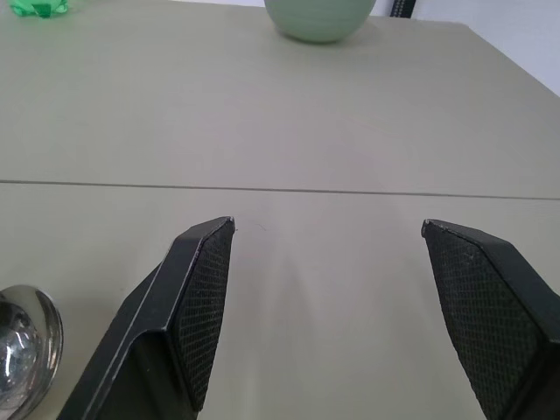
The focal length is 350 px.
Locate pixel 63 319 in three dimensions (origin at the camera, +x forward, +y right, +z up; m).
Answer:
(0.135, -0.084, -0.044)

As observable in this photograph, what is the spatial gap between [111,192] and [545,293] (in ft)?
0.661

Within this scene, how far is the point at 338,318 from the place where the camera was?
5.83 inches

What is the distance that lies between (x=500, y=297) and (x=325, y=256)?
11.2 centimetres

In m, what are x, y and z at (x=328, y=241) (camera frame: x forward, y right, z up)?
(0.184, 0.028, -0.017)

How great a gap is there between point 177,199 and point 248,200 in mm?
42

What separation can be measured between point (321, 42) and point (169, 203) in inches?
13.52

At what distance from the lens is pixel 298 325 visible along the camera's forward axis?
0.476 ft

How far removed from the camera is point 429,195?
226mm

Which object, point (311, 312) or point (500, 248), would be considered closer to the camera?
point (500, 248)

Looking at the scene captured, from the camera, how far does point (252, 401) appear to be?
0.117 meters

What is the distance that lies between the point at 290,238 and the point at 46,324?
0.113 meters

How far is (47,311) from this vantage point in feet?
0.422

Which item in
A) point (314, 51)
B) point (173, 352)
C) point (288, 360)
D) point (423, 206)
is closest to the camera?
point (173, 352)

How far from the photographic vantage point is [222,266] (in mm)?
87

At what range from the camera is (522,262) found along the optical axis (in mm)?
68

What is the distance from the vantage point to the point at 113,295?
0.469 feet

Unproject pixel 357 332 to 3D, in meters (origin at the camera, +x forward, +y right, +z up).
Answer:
(0.142, 0.034, -0.051)

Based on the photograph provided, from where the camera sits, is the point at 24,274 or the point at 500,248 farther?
the point at 24,274

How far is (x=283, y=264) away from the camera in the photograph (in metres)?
0.170

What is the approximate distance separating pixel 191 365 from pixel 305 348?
0.267 ft

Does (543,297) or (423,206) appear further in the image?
(423,206)

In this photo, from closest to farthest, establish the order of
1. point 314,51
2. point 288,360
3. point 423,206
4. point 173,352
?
point 173,352 → point 288,360 → point 423,206 → point 314,51
